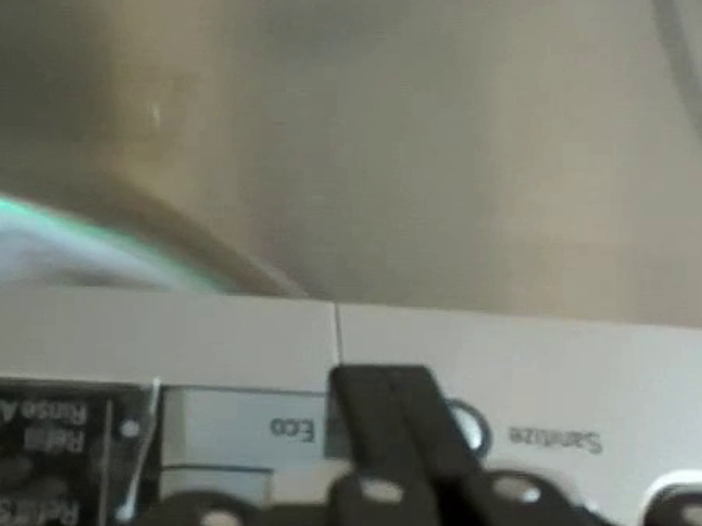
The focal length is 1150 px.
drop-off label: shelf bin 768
### Could you estimate how far the Eco button at (242, 423) is from the camera?
7.5 inches

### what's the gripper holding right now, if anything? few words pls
Nothing, it looks empty

### How much is the distance from the Eco button at (242, 423) to point (680, 140)?
5.8 inches

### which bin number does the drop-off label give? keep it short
Bin 768

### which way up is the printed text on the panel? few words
Upside down

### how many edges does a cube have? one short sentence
A cube has 12 edges.

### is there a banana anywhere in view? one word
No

